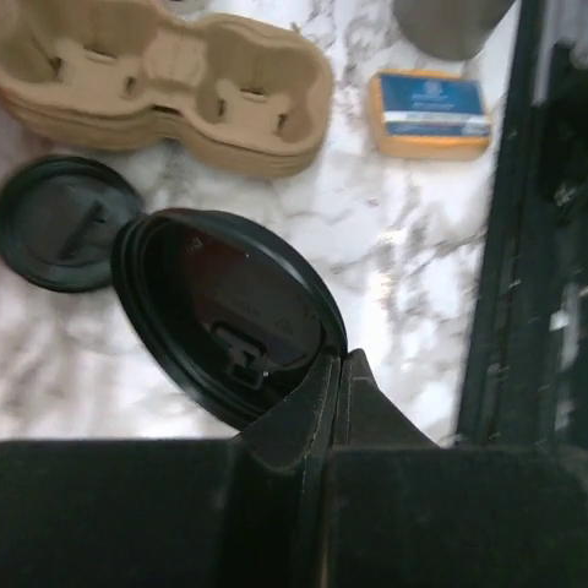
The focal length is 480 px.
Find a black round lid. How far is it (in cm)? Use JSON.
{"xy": [60, 211], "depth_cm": 32.0}
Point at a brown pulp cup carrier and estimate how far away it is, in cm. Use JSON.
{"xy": [101, 74], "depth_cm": 32.2}
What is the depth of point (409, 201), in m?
0.430
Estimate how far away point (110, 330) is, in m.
0.336
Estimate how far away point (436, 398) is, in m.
0.393
